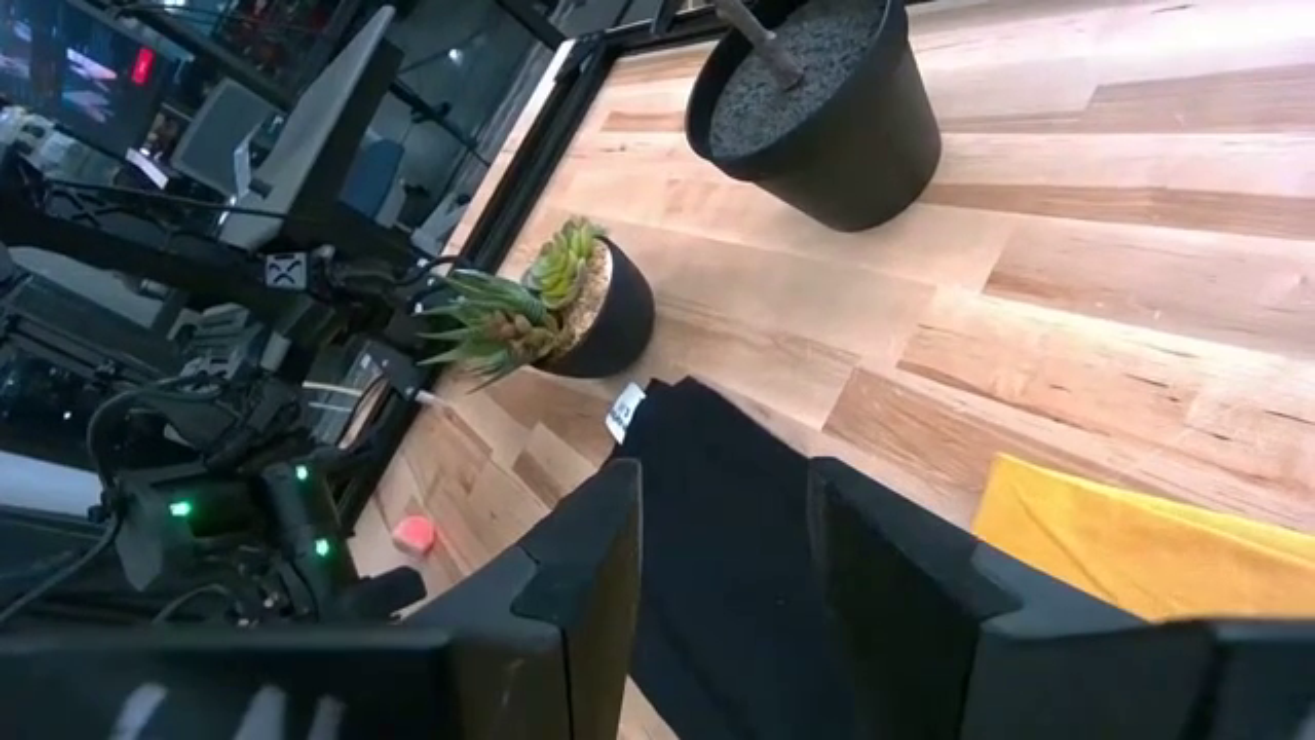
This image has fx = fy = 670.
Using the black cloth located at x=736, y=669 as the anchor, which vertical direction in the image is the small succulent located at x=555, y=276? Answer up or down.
Up

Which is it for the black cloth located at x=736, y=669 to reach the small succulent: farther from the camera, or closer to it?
Farther

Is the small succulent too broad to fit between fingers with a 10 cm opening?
No

